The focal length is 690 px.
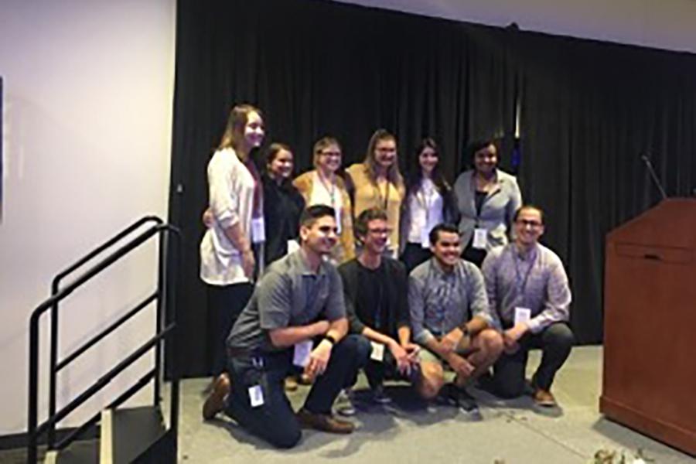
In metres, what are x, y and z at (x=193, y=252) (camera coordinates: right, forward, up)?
(-0.92, 4.13, -0.12)

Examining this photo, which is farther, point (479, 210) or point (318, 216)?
point (479, 210)

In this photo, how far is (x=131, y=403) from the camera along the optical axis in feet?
11.3

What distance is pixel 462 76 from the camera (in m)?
4.81

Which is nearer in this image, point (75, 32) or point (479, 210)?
point (75, 32)

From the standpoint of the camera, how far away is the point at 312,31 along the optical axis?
4.34m

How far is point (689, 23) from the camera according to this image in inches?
225

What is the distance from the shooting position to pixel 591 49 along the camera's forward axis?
17.5ft

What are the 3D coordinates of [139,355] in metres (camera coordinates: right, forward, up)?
(-0.83, 2.75, -0.49)

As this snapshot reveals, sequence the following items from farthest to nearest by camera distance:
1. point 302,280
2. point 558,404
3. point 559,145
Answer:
point 559,145
point 558,404
point 302,280

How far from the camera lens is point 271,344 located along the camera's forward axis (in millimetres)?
3148

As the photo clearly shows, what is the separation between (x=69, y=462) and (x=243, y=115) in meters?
1.77

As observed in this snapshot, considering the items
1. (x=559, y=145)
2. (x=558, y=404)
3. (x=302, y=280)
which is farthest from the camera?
(x=559, y=145)

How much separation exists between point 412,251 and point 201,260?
4.16 ft

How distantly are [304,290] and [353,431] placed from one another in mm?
729

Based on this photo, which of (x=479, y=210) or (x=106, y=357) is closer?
(x=106, y=357)

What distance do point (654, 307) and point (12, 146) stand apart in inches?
119

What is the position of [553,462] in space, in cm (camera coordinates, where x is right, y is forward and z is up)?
(88, 295, -99)

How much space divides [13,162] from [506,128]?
10.8ft

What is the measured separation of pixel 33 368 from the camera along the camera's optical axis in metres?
2.32

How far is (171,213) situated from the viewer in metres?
3.89

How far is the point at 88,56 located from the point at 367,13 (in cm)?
191

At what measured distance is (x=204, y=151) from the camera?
13.4 ft
